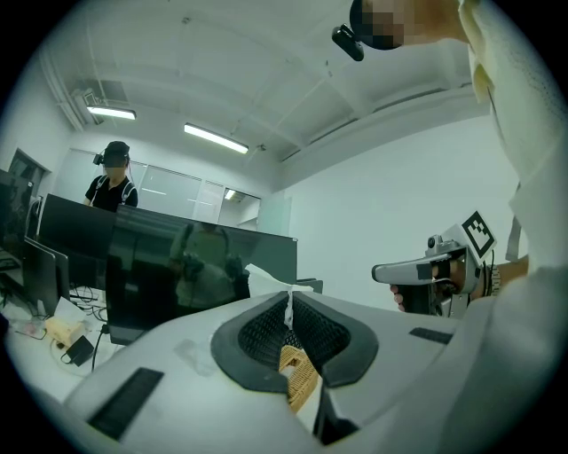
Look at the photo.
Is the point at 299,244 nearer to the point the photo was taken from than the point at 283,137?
yes
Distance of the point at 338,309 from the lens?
0.07 metres
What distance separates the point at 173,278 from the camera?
0.27 metres
